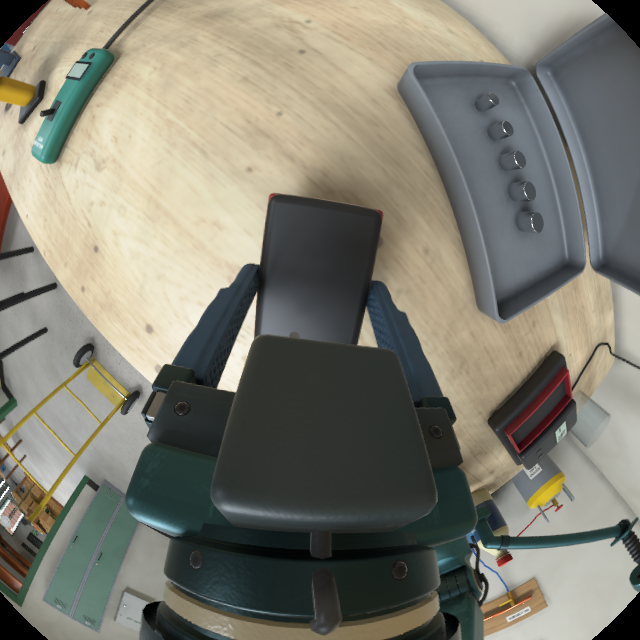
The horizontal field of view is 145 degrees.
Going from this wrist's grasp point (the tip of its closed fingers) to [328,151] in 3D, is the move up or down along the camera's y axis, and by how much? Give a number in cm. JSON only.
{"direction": "up", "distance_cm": 12.7}

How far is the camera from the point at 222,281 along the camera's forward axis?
229 mm

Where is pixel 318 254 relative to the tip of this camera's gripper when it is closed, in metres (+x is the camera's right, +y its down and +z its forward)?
(0.003, -0.014, -0.020)

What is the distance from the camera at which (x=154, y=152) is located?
0.587ft

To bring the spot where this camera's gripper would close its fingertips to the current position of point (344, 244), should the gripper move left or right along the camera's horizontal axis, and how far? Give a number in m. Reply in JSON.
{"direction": "right", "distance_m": 0.018}

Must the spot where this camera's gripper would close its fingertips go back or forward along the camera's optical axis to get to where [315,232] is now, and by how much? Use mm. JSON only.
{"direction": "back", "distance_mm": 24}

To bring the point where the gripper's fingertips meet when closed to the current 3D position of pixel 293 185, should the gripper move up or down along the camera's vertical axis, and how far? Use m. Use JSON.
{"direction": "up", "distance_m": 0.095}

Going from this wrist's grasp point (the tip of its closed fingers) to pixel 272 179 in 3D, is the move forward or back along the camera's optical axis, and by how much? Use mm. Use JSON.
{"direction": "forward", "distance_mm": 33}

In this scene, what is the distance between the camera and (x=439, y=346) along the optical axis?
0.26 meters

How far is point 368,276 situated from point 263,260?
0.214 ft

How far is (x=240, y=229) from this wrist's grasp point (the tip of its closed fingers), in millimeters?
102

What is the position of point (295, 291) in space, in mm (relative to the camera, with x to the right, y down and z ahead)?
(-15, -17, 154)

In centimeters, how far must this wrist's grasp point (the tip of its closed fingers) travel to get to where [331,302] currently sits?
2.0

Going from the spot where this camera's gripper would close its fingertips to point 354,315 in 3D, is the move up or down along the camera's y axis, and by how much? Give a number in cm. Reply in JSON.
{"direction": "down", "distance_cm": 2.2}

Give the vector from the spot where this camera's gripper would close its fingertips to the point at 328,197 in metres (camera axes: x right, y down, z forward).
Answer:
(0.011, -0.084, 0.041)

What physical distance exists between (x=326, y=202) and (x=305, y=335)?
8.4 centimetres

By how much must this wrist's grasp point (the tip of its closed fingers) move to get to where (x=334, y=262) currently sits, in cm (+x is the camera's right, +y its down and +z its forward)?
(1.3, -1.0, -1.8)

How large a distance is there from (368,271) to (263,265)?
0.06 m

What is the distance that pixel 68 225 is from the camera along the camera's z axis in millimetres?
191

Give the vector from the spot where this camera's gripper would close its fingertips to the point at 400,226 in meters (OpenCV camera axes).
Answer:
(0.079, -0.063, 0.051)
